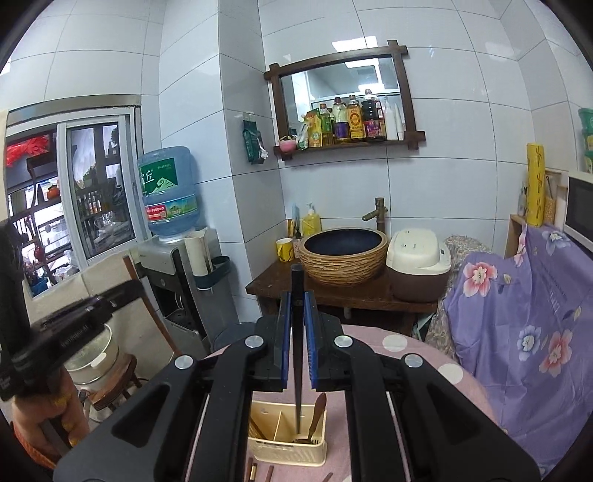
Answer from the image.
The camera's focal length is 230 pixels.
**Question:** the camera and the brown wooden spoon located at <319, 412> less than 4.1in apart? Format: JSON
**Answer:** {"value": false}

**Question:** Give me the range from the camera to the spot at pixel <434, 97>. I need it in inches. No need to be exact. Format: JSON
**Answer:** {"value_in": 31}

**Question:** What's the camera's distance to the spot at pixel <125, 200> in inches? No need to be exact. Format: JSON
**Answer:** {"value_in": 37}

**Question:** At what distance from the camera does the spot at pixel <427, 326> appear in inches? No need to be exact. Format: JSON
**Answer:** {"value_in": 27}

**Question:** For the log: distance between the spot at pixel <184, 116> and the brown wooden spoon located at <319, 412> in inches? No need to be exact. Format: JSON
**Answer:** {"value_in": 48}

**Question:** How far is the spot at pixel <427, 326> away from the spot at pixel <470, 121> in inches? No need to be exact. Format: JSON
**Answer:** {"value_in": 38}

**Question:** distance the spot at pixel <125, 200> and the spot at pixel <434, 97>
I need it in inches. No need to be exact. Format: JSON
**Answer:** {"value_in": 64}

